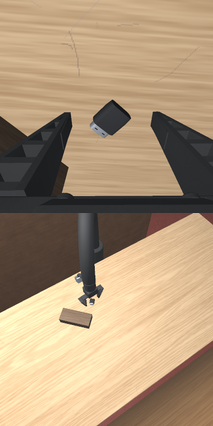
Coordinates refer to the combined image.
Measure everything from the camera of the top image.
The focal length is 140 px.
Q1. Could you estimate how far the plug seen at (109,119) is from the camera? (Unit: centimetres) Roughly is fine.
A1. It's about 10 cm away.

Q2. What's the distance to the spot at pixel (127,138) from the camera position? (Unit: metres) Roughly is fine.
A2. 0.12 m or so.

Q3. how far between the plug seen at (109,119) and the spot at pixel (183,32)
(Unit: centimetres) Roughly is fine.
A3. Somewhere around 7 cm.

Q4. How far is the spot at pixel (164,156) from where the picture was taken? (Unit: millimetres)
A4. It's 136 mm away.

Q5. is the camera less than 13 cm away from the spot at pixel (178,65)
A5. yes

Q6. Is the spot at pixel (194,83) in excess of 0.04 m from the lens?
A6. yes

